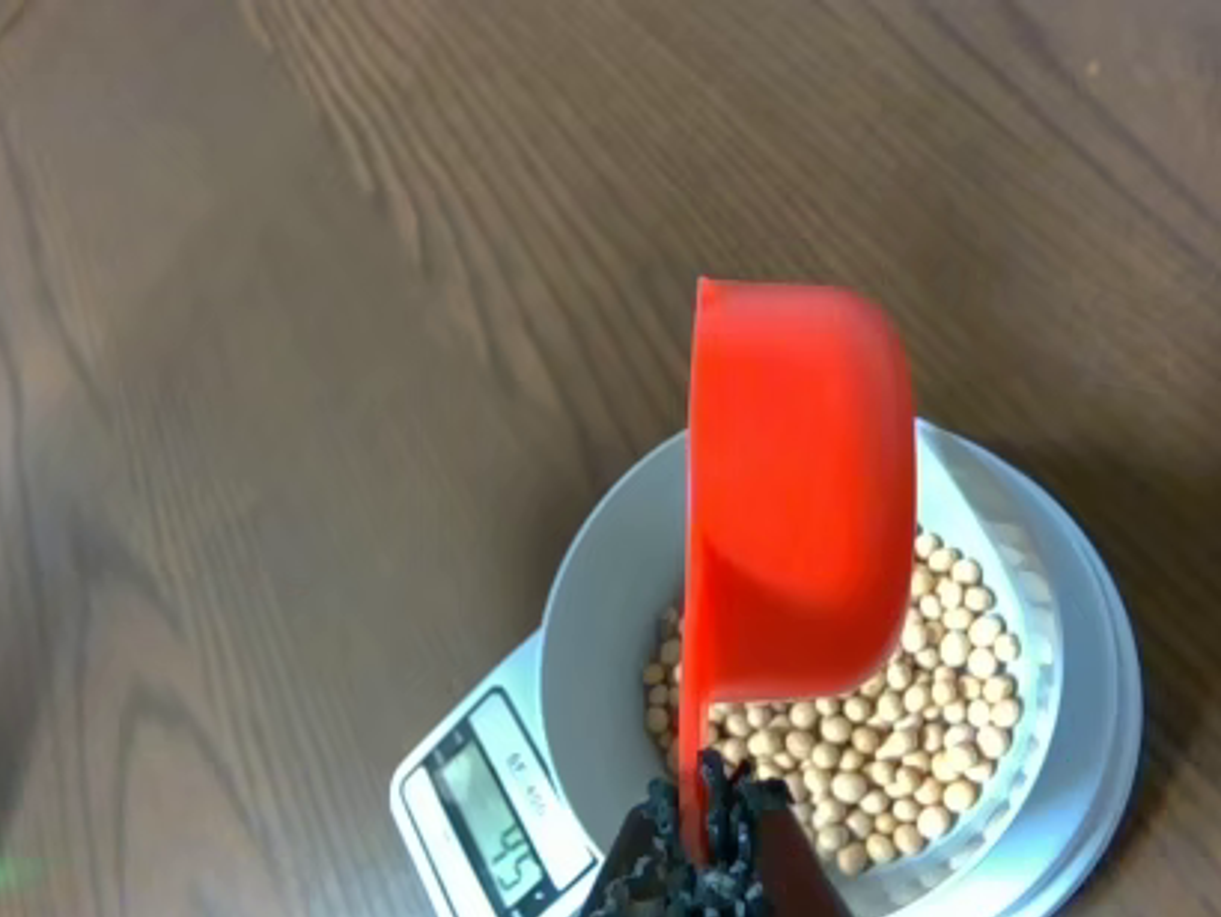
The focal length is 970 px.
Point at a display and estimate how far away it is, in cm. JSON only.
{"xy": [474, 799], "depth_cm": 30.6}
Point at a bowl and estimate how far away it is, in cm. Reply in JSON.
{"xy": [620, 576], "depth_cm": 24.6}
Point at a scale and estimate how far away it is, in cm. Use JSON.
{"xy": [501, 850], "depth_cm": 29.8}
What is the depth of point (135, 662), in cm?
42.3
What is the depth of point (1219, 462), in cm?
26.0
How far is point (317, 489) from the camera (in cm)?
40.7
